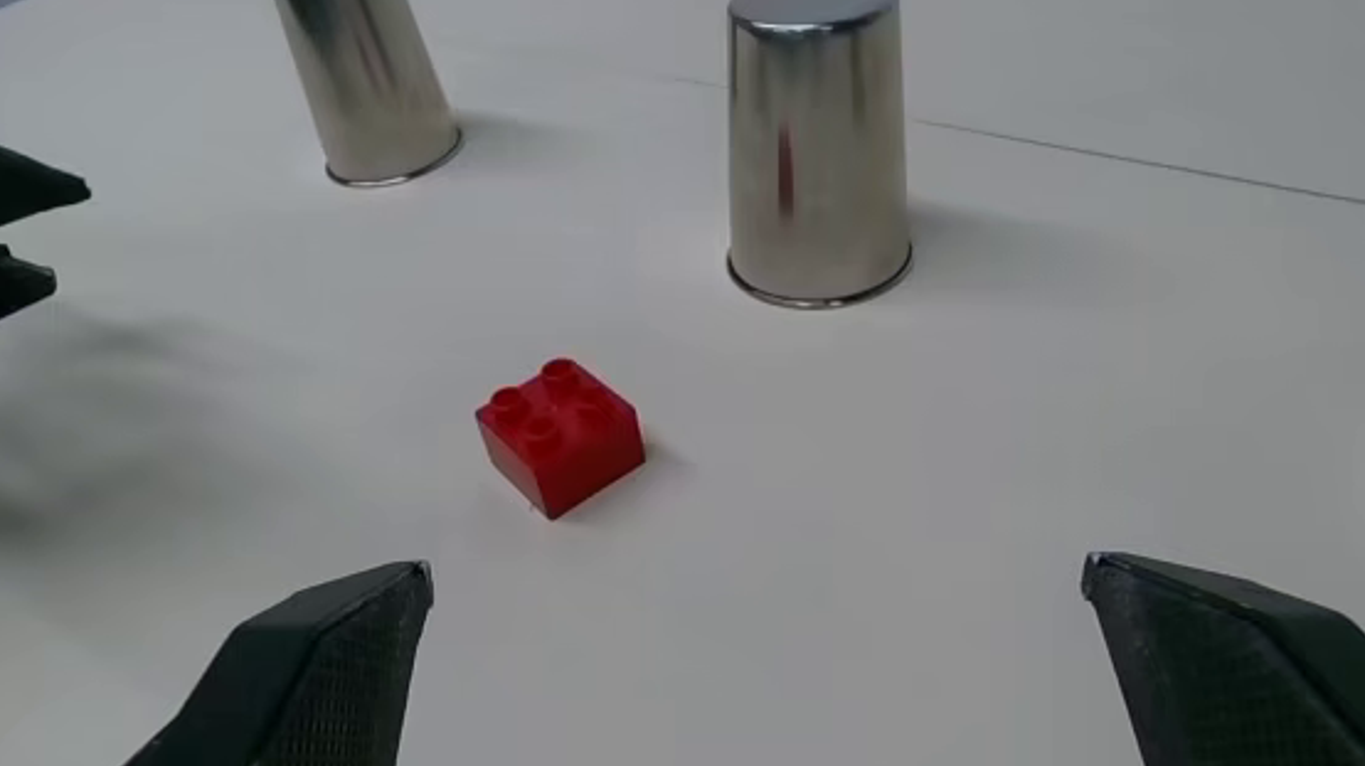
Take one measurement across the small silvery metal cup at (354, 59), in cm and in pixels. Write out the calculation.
True size ≈ 4.5 cm
Endpoints: (301, 76), (419, 39)
Size in pixels = √((419 − 301)² + (76 − 39)²) = 124 px
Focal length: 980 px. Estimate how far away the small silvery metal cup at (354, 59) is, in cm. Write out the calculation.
Depth = focal length × true size ÷ size in pixels = 980 × 4.5 ÷ 124 = 35.6 cm
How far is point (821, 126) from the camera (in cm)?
24.7
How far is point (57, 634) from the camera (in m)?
0.231
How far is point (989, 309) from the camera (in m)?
0.265
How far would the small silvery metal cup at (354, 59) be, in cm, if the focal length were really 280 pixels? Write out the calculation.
Depth = focal length × true size ÷ size in pixels = 280 × 4.5 ÷ 124 = 10.2 cm
